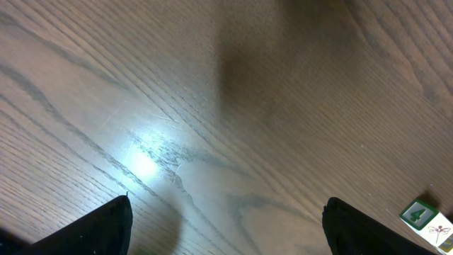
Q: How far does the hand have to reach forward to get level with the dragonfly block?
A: 4.3in.
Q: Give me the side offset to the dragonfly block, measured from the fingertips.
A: Right by 8.3in.
